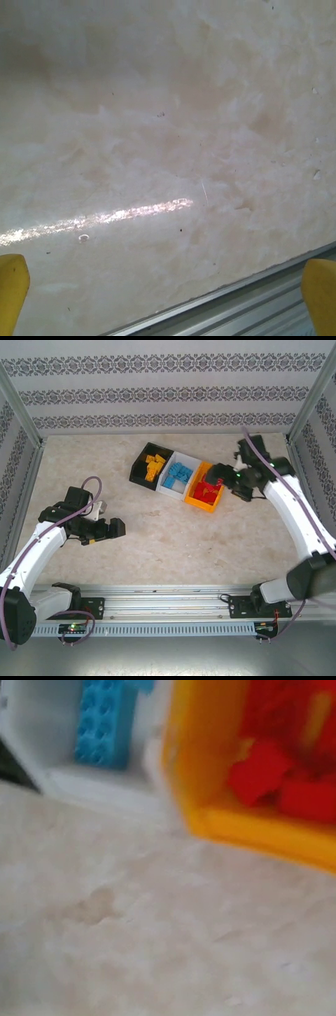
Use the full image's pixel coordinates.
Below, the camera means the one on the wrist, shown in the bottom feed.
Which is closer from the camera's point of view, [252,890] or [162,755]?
[162,755]

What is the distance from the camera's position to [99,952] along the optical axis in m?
0.388

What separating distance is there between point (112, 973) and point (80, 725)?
18.8cm

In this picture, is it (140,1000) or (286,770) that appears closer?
(286,770)

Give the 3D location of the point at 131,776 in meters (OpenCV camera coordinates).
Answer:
(-0.025, -0.049, 0.349)

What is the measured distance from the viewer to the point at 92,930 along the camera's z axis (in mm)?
390

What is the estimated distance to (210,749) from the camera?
0.272 meters

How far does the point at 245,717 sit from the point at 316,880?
0.107 meters

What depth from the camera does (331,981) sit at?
29.1cm

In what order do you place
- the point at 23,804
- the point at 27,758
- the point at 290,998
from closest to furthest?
1. the point at 290,998
2. the point at 27,758
3. the point at 23,804

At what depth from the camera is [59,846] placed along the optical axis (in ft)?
1.321

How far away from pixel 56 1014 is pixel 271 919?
0.717 ft

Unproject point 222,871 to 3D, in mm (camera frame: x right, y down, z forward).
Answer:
(37, 16, 327)

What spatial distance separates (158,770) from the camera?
0.850 feet

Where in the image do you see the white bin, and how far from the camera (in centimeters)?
[34, 699], 32.0 centimeters

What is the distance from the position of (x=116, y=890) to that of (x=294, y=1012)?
160 mm

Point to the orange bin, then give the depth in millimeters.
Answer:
(203,760), 271 millimeters

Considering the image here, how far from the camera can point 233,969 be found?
326 mm

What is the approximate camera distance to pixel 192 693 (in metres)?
0.248
